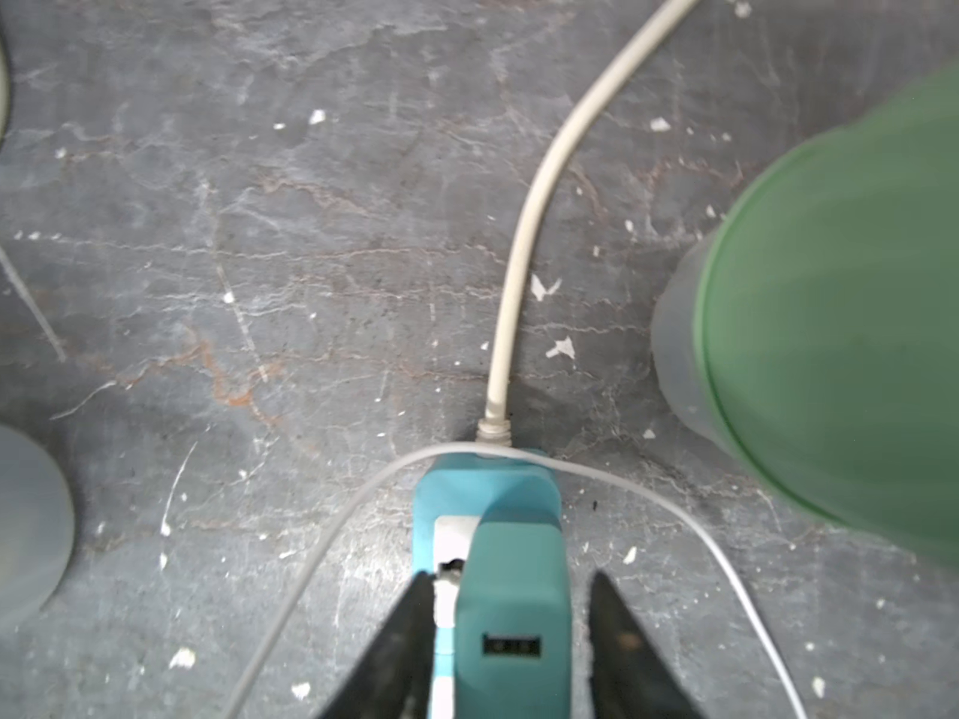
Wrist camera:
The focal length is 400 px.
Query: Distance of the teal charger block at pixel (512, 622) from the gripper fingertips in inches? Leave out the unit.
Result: 0.6
